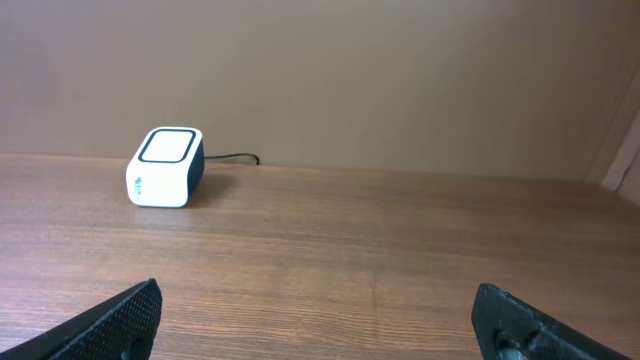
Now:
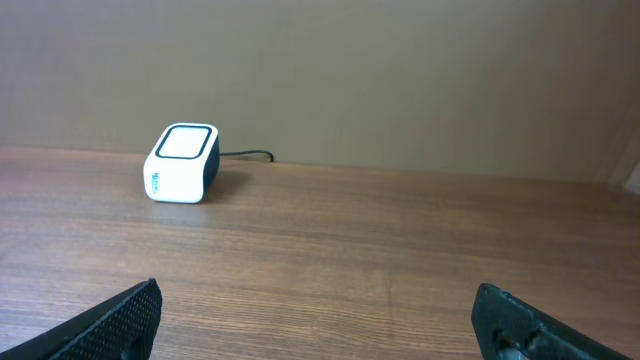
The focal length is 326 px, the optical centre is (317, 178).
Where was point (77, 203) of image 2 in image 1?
[57, 209]
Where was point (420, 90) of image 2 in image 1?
[403, 92]
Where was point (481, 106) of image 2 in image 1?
[463, 107]
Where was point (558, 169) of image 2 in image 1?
[538, 168]
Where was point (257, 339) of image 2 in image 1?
[241, 343]
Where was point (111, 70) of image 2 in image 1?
[92, 73]
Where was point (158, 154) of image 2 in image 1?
[141, 158]
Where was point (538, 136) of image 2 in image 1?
[519, 136]
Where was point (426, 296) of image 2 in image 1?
[410, 295]
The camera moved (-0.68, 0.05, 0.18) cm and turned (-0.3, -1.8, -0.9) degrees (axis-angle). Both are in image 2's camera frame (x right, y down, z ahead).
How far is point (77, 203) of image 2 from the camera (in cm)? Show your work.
In image 1: (57, 209)
Lens distortion: small
Without the rotation = (57, 209) rotated by (0.3, 1.8, 0.9) degrees = (73, 203)
Parallax in x = 73 - 77 = -4 px, too small to triangulate
Estimated depth ≈ 47.3 cm
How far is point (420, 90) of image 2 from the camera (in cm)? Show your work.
In image 1: (403, 92)
Lens distortion: small
Without the rotation = (403, 92) rotated by (0.3, 1.8, 0.9) degrees = (416, 91)
Parallax in x = 416 - 420 = -4 px, too small to triangulate
Estimated depth ≈ 56.1 cm
